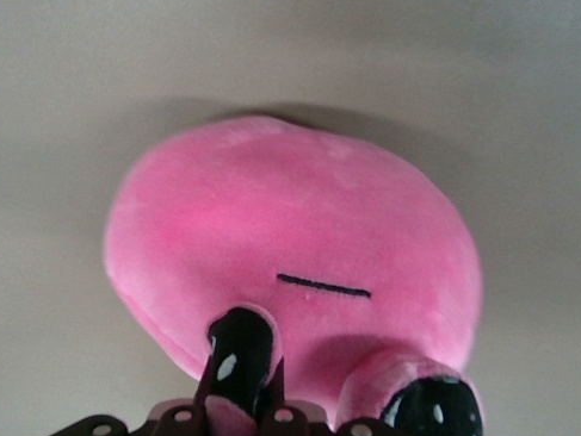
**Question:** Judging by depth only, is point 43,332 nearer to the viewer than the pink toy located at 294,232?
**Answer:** No.

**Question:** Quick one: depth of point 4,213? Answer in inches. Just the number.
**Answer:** 12

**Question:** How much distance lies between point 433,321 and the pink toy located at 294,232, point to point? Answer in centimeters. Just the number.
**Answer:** 7

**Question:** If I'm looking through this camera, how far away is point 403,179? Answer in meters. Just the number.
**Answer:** 0.25

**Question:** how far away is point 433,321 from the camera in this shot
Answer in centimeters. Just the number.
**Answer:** 20

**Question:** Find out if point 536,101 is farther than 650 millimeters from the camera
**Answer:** No.

